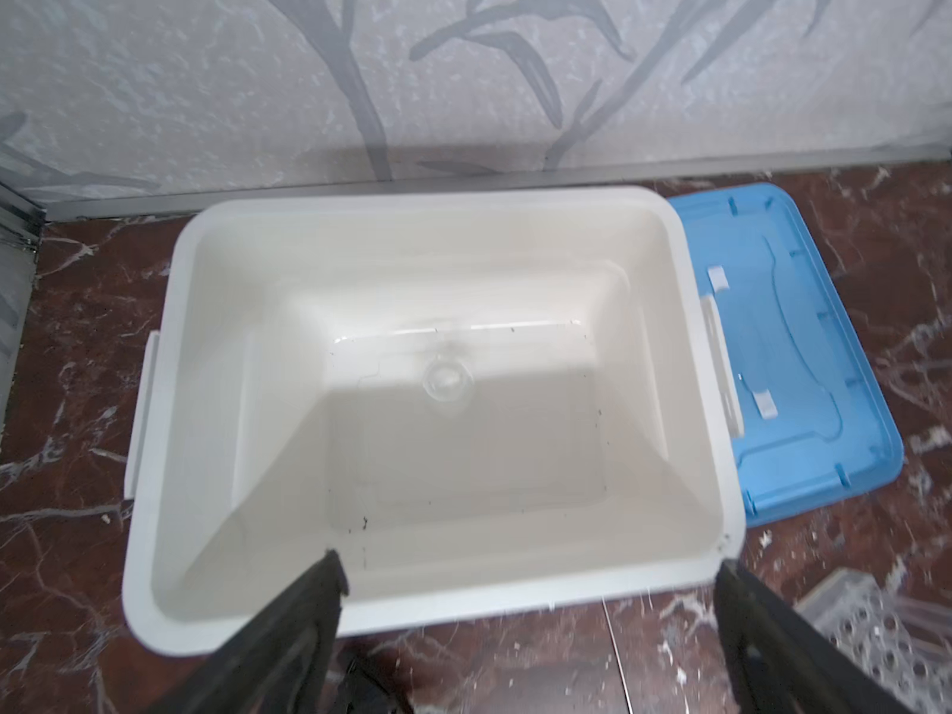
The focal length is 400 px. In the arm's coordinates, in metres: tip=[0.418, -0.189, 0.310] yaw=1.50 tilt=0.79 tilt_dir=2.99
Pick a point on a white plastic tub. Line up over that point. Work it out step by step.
White plastic tub: at (514, 477)
Spot straight below the gripper: (497, 521)
Gap right in the picture ≈ 0.016 m
Gap up in the picture ≈ 0.037 m
Picture right, in the arm's axes = (cos(yaw), sin(yaw)) = (cos(1.50), sin(1.50)) = (0.071, 0.997)
Picture up, in the arm's axes = (-sin(yaw), cos(yaw)) = (-0.997, 0.071)
Move = gap right × picture right + gap up × picture up = 0.016 × (0.071, 0.997) + 0.037 × (-0.997, 0.071) = (-0.036, 0.019) m
Target = tip + move = (0.418, -0.189) + (-0.036, 0.019) = (0.382, -0.170) m
Distance to move = √((-0.036)² + 0.019²) = 0.041 m
Already lined up (within 0.02 m)? 0.041 ≥ 0.02, so no
